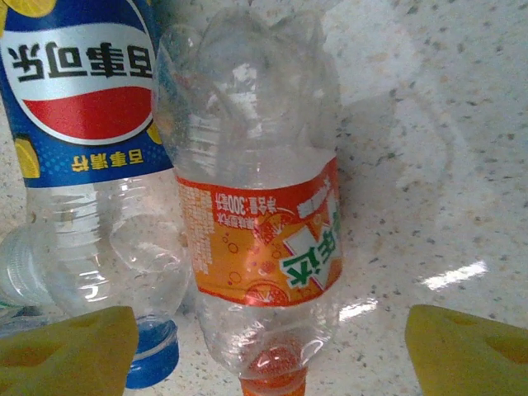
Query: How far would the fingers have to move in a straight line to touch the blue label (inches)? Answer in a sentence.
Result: The blue label lies roughly 3.8 inches from the fingertips.
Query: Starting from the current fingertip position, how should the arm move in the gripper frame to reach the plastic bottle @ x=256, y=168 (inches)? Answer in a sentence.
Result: Getting the fingertips onto the plastic bottle @ x=256, y=168 requires moving 0.2 inches to the left, 1.6 inches up and 0.6 inches forward.
